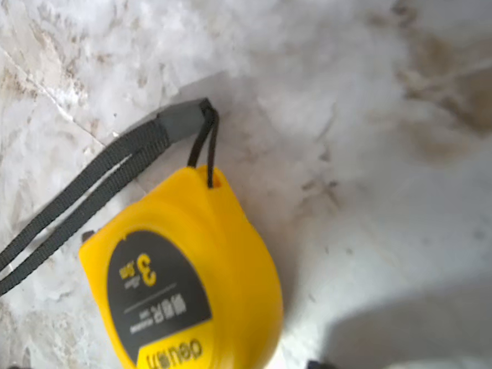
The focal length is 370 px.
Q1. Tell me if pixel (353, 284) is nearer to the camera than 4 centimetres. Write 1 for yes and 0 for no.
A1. 0

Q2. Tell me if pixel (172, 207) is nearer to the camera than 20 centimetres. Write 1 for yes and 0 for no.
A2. 1

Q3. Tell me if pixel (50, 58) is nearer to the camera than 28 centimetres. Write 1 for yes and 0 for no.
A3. 1

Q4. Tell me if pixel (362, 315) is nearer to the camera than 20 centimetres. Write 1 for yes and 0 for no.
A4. 1

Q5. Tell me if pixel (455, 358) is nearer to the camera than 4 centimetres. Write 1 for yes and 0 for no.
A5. 0

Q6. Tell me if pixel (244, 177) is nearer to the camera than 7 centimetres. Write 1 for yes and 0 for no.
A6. 0

